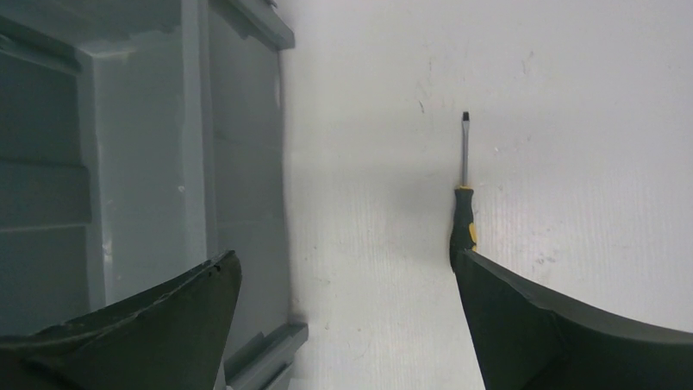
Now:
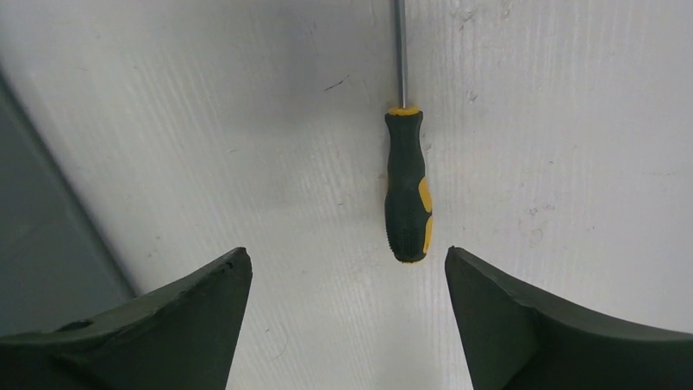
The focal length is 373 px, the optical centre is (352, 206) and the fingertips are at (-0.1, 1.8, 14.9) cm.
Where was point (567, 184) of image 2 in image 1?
[561, 245]
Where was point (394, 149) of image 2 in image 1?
[457, 206]
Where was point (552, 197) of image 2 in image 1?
[552, 252]
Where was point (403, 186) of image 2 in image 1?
[460, 224]
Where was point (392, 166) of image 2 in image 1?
[455, 215]
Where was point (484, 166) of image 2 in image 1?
[509, 227]
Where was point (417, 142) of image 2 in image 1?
[470, 204]
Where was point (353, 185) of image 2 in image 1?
[433, 236]
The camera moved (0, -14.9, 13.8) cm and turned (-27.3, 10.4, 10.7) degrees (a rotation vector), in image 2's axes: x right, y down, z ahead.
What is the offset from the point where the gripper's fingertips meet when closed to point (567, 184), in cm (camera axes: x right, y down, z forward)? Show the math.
In image 1: (561, 245)
Lens distortion: small
With the camera's turn undone = (561, 245) rotated by (27.3, -10.4, -10.7) degrees = (479, 30)
Parallax in y = 30 - 184 = -154 px
Pixels from centre = 30 - 206 = -176 px
Depth = (focal length × move down - pixels from centre × move ahead) / parallax = (373 × (-14.9) - (-176) × 13.8) / (-154) = (-5557.7 - (-2428.8)) / (-154) = -3128.9 / (-154) = 20.3 cm
Right of the camera = (x - centre x) × depth / focal length = (567 - 352) × 20.3 / 373 = 11.7 cm
Down from the camera = (y - centre y) × depth / focal length = (184 - 206) × 20.3 / 373 = -1.2 cm
From the fingertips = (right, down, depth) - fingertips = (11.7, -1.2, 20.3) - (-0.1, 1.8, 14.9) = (11.8, -3.0, 5.4) cm
Would closing now pinch that exact spot? no
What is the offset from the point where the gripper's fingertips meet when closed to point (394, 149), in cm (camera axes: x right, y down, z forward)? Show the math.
In image 1: (457, 206)
Lens distortion: small
With the camera's turn undone = (457, 206) rotated by (27.3, -10.4, -10.7) degrees = (375, 1)
Parallax in y = 1 - 149 = -148 px
Pixels from centre = 1 - 206 = -205 px
Depth = (focal length × move down - pixels from centre × move ahead) / parallax = (373 × (-14.9) - (-205) × 13.8) / (-148) = (-5557.7 - (-2829)) / (-148) = -2728.7 / (-148) = 18.4 cm
Right of the camera = (x - centre x) × depth / focal length = (394 - 352) × 18.4 / 373 = 2.1 cm
Down from the camera = (y - centre y) × depth / focal length = (149 - 206) × 18.4 / 373 = -2.8 cm
From the fingertips = (right, down, depth) - fingertips = (2.1, -2.8, 18.4) - (-0.1, 1.8, 14.9) = (2.2, -4.6, 3.5) cm
Would closing now pinch that exact spot? no
